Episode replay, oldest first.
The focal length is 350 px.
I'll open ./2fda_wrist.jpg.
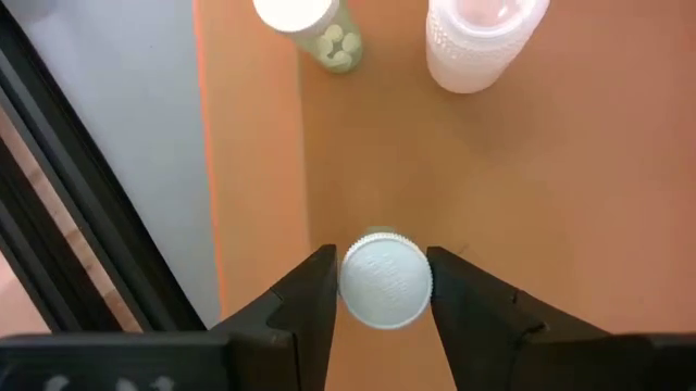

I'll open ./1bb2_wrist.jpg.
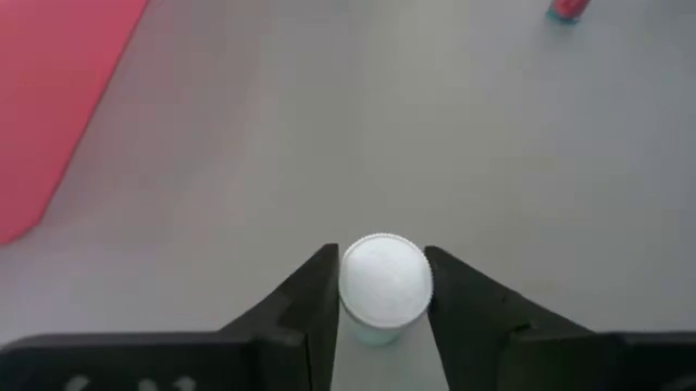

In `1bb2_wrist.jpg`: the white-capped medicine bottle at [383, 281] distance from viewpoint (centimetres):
9.3
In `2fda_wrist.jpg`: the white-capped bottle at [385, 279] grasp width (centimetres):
2.6
